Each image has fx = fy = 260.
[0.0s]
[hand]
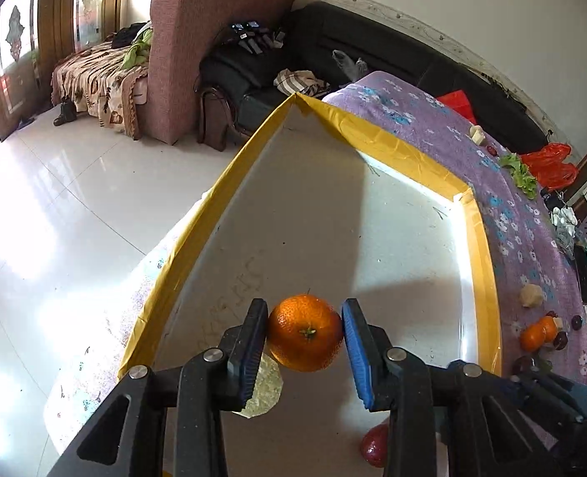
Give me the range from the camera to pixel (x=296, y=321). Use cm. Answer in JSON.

{"value_cm": 11.0}

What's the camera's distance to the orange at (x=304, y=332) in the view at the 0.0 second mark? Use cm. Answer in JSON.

{"value_cm": 10.8}

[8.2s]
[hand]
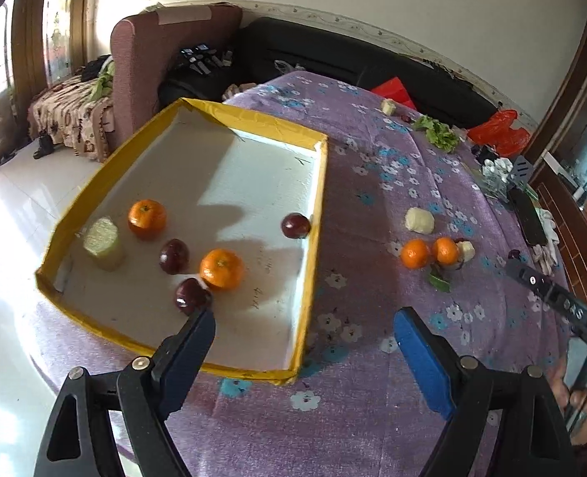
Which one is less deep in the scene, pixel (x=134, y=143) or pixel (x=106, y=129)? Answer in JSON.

{"value": "pixel (x=134, y=143)"}

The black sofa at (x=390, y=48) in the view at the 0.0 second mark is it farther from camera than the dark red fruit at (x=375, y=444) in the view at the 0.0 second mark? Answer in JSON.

{"value": true}

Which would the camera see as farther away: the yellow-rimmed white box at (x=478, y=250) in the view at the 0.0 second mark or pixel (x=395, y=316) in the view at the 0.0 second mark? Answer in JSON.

{"value": "yellow-rimmed white box at (x=478, y=250) in the view at the 0.0 second mark"}

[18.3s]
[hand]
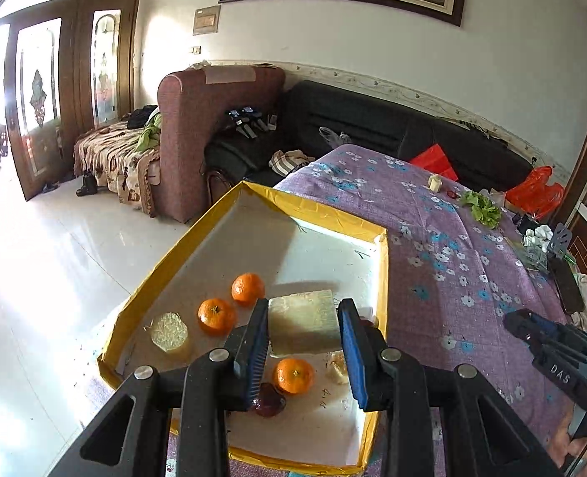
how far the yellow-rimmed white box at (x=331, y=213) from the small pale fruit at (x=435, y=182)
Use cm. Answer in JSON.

{"value_cm": 40.5}

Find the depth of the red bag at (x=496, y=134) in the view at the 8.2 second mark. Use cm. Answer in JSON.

{"value_cm": 90.9}

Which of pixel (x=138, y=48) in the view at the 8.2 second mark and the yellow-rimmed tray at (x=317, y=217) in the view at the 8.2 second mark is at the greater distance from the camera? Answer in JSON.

{"value": "pixel (x=138, y=48) in the view at the 8.2 second mark"}

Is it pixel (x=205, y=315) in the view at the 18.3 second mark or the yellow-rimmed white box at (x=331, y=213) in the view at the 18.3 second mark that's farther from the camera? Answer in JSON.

{"value": "yellow-rimmed white box at (x=331, y=213) in the view at the 18.3 second mark"}

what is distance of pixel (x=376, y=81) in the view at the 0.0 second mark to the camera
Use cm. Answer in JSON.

{"value_cm": 46.3}

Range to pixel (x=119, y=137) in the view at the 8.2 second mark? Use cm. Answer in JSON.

{"value_cm": 114.9}

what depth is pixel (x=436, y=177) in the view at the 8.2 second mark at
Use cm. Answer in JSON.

{"value_cm": 41.9}

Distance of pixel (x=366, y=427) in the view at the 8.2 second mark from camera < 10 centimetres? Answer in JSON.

{"value": false}

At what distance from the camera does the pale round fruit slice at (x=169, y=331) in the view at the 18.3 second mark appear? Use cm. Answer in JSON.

{"value_cm": 19.1}

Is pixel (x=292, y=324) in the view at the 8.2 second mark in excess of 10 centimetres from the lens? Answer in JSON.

{"value": true}

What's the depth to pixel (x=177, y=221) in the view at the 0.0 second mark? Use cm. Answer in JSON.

{"value_cm": 105.3}

